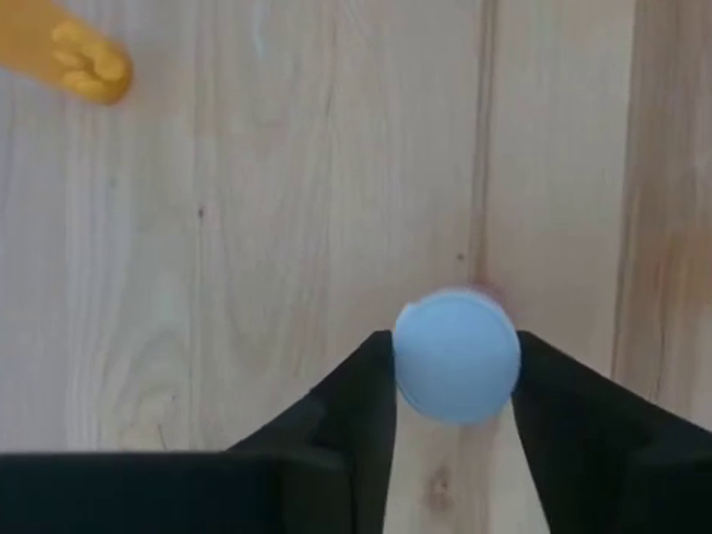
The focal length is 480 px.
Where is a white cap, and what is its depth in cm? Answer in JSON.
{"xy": [456, 333], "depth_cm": 10.0}
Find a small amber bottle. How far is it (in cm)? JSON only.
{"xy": [24, 34], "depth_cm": 12.5}
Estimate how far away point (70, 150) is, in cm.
16.4
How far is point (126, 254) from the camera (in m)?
0.165
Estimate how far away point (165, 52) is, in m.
0.160
